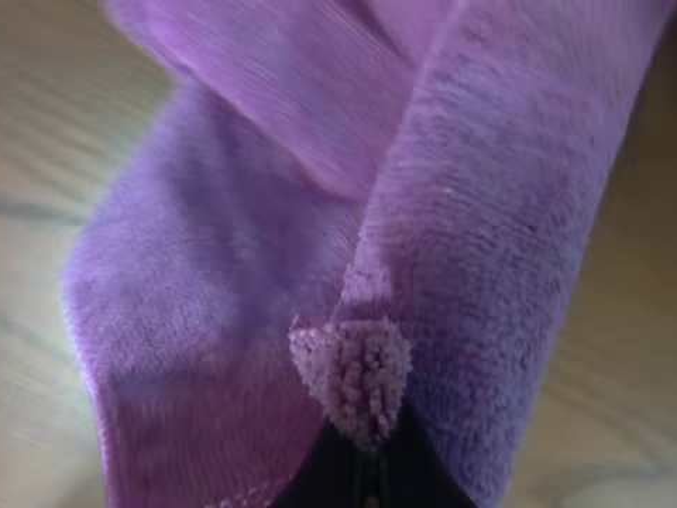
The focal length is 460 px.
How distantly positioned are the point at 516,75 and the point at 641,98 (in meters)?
0.06

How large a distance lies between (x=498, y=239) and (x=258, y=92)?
0.11 metres

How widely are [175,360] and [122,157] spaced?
92 millimetres

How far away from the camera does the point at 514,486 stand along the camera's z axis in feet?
0.72

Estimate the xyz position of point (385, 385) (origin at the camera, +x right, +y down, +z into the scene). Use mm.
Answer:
(9, 25, 86)

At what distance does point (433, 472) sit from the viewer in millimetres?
63

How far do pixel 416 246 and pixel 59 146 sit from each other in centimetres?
16.2

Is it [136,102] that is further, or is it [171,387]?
[171,387]

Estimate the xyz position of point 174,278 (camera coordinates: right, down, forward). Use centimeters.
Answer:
(-7.3, 1.1, 20.9)

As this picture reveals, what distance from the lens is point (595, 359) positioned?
0.655 ft

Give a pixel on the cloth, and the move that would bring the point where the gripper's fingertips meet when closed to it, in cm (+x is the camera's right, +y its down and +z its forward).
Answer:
[483, 242], offset (3.6, -3.8, 3.4)

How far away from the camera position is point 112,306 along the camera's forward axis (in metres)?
0.21

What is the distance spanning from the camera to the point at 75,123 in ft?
0.64

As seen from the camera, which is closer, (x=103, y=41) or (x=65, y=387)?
(x=103, y=41)

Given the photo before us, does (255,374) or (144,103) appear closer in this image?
(144,103)

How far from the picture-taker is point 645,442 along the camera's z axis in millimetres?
207

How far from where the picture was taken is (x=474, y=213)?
13.2 cm

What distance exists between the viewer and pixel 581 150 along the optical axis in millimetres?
149
